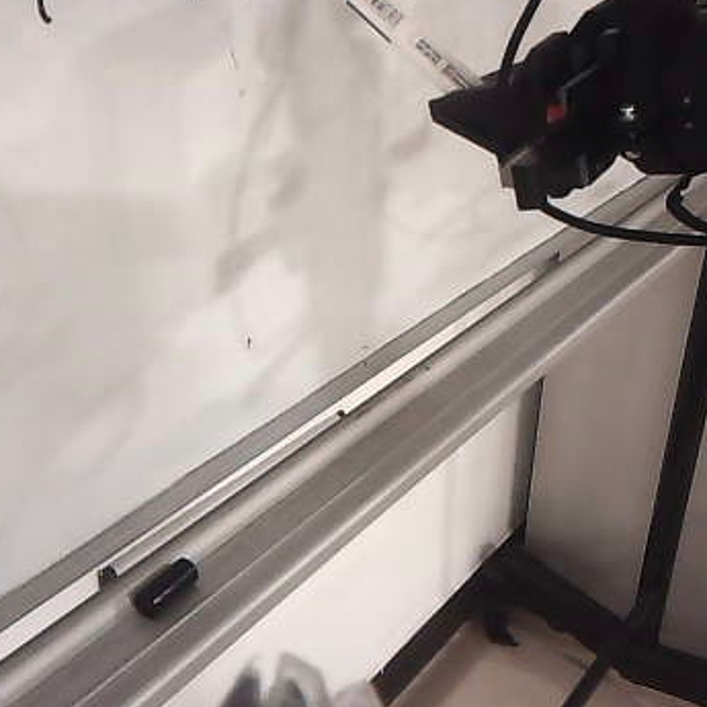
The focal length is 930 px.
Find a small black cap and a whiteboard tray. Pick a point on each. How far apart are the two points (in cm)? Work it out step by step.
Small black cap: pixel (164, 585), depth ≈ 46.9 cm
Whiteboard tray: pixel (353, 476), depth ≈ 55.5 cm
Gap in the image plane ≈ 10.4 cm
Depth gap = 55.5 − 46.9 = 8.6 cm
Distance = √(gap in the image plane² + depth gap²) = √(10.4² + 8.6²) = 13.5 cm
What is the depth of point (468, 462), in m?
1.47
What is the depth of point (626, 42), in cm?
34.2
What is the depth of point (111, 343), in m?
0.42
